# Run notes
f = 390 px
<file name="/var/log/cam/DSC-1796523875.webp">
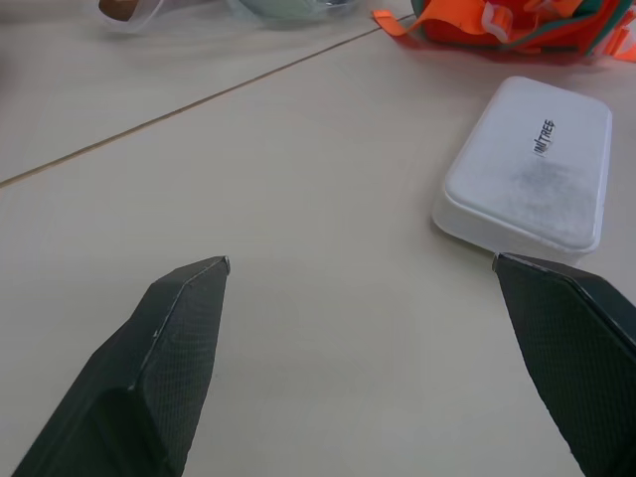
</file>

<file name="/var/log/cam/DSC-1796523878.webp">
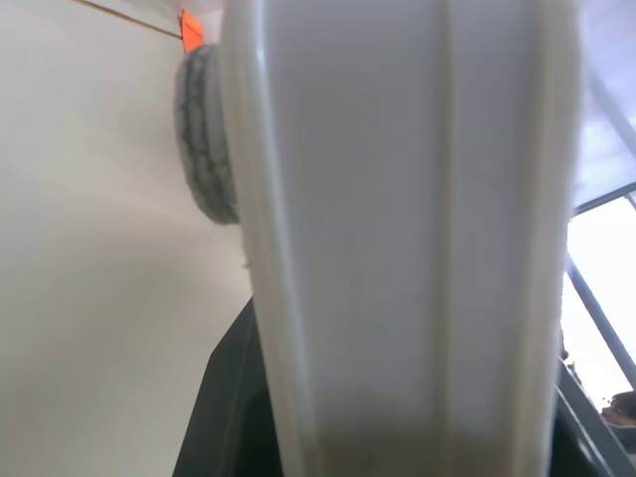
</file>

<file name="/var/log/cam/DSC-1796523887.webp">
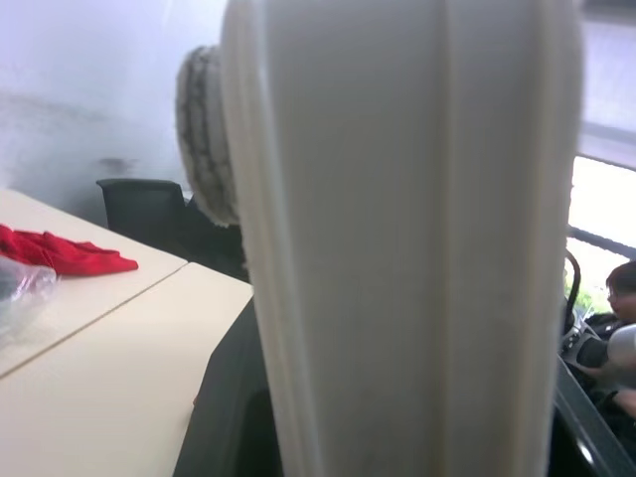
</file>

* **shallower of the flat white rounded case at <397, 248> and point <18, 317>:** flat white rounded case at <397, 248>
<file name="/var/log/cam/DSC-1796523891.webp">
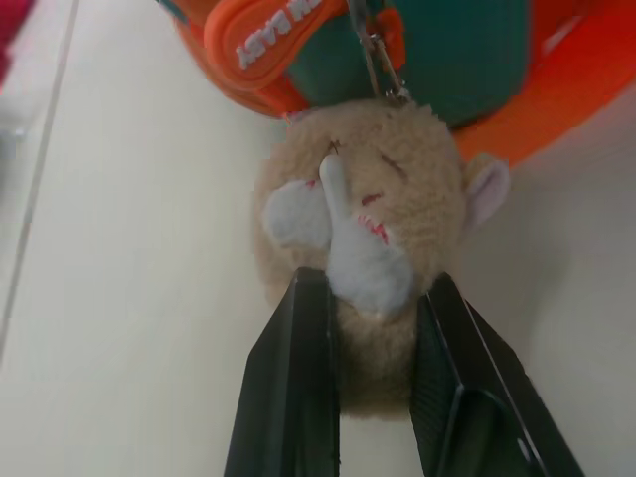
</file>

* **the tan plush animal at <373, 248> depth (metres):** 0.075
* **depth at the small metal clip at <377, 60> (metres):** 0.088
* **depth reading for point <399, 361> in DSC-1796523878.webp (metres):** 0.059
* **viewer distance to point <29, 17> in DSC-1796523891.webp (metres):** 0.330
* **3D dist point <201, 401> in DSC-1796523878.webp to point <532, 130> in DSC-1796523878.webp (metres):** 0.064
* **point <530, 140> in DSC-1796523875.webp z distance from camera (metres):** 0.237
